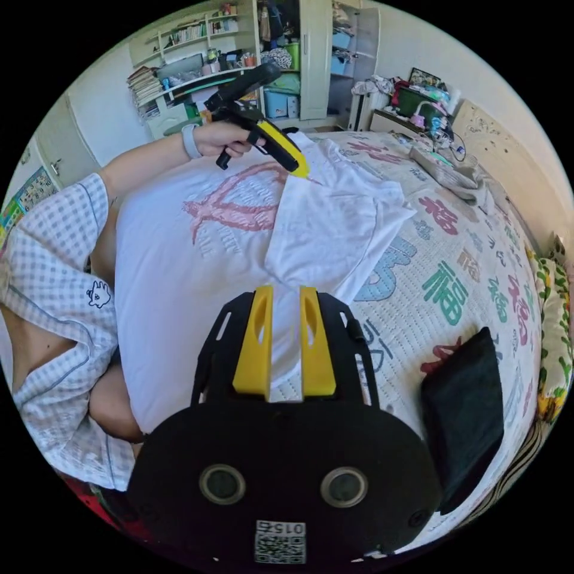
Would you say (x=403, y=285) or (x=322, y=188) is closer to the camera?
(x=403, y=285)

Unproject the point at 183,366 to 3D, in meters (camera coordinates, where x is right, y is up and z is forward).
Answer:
(-0.144, -0.108, 0.199)

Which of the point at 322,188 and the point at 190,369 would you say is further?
the point at 322,188

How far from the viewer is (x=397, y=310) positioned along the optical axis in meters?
0.22

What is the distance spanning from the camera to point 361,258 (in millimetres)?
251

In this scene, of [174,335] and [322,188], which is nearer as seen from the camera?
[174,335]

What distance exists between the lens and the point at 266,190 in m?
0.33

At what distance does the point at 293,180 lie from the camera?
33.9cm

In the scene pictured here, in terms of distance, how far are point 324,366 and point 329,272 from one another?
19.4 centimetres

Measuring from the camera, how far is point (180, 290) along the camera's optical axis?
24.4 cm

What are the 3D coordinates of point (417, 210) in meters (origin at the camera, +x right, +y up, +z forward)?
(0.320, 0.192, 0.307)

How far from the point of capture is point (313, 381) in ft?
0.20

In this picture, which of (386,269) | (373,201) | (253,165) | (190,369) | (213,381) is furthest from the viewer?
(253,165)

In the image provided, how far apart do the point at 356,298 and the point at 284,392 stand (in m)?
0.16

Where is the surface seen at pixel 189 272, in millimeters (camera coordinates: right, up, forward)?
(-163, 29, 257)

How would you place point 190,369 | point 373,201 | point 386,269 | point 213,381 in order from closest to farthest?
point 213,381
point 190,369
point 386,269
point 373,201

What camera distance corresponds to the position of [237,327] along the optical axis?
0.08m

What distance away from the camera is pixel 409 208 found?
0.31 m

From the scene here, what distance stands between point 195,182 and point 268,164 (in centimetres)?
21.0

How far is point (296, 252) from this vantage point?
0.26 m

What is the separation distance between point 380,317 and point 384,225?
18.8cm

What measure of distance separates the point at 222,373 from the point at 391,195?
47.0 cm

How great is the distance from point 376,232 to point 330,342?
279 mm
